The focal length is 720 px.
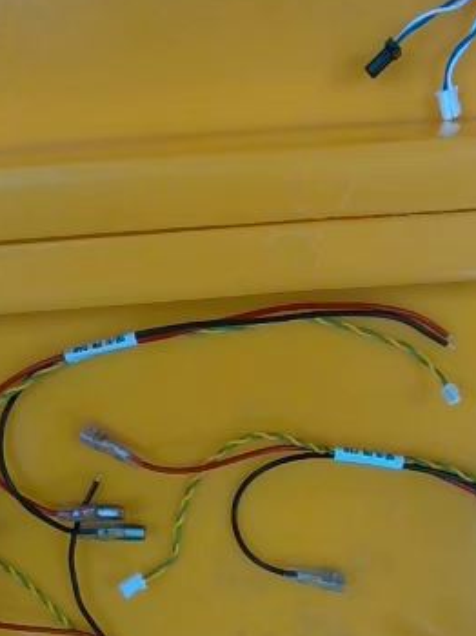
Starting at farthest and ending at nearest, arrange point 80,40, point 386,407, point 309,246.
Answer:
point 386,407 > point 80,40 > point 309,246

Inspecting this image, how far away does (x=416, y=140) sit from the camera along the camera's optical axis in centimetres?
15.7

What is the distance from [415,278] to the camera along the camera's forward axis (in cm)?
15.8

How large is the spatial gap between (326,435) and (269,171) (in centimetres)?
10.8

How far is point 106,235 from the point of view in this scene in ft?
0.510

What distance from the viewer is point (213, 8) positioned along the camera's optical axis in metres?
0.205

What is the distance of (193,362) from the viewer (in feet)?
0.747

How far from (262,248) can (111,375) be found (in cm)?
9.1

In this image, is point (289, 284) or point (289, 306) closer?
point (289, 284)

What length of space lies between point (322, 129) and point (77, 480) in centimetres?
13.6

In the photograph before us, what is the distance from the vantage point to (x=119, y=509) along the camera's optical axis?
0.237 meters

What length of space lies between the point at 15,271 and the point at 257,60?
0.097 m

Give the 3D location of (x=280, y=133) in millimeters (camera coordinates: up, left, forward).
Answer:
(53, -12, 212)

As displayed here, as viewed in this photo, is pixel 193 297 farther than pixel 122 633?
No

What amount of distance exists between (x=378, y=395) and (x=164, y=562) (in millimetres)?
94

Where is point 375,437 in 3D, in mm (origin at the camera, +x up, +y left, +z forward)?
(-39, -45, 234)

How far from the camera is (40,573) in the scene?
0.244m

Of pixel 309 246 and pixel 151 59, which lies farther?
pixel 151 59

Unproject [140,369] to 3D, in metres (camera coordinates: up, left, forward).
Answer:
(-0.017, 0.031, 0.228)

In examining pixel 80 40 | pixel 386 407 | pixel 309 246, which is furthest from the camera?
pixel 386 407

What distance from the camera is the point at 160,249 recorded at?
0.513 feet

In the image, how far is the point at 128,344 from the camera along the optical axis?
0.733 feet

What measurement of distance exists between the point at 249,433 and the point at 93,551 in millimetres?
70
